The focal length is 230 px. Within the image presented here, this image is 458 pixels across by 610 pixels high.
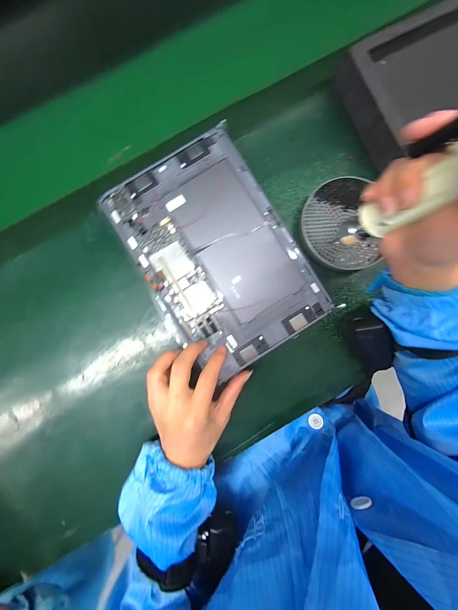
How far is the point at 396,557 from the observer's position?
182 millimetres

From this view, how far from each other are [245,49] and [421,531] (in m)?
0.695

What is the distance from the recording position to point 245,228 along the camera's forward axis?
0.277m

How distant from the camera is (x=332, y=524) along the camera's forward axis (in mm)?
200

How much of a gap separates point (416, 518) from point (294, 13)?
685mm

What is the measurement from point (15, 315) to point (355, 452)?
47.4 cm

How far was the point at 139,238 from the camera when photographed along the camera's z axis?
269 millimetres

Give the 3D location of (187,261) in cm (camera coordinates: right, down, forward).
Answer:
(-4.9, -5.2, 26.9)

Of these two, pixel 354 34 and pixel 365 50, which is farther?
pixel 354 34

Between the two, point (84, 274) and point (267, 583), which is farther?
point (84, 274)

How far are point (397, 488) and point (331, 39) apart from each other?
0.638 meters

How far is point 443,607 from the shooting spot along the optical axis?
15.3cm

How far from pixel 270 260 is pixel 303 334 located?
10.4 centimetres

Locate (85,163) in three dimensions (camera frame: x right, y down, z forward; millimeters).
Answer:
(-256, -254, 399)

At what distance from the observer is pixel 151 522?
224 millimetres

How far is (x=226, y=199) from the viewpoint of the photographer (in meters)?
0.277

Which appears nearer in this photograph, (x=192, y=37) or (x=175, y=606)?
(x=175, y=606)

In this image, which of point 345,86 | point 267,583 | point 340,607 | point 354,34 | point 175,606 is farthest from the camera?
point 354,34

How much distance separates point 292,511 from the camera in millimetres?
233

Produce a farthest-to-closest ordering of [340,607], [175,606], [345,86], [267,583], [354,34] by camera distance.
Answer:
[354,34], [345,86], [175,606], [267,583], [340,607]

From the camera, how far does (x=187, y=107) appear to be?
46.2 cm

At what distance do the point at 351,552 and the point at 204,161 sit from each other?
1.254 feet

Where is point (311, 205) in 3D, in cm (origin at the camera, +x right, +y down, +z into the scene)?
(10.4, -12.9, 29.7)
